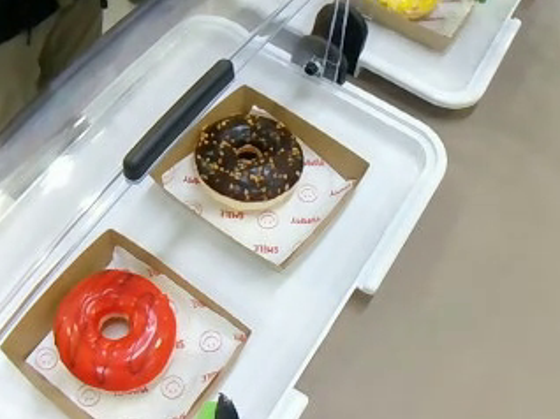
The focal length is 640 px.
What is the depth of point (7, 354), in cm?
41.5
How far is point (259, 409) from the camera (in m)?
0.453
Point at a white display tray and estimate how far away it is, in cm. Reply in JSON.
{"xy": [286, 308], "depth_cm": 50.0}
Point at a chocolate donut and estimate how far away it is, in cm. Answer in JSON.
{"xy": [247, 155], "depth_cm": 52.9}
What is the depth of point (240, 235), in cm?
52.1
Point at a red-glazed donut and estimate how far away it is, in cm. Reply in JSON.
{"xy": [106, 363], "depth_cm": 41.7}
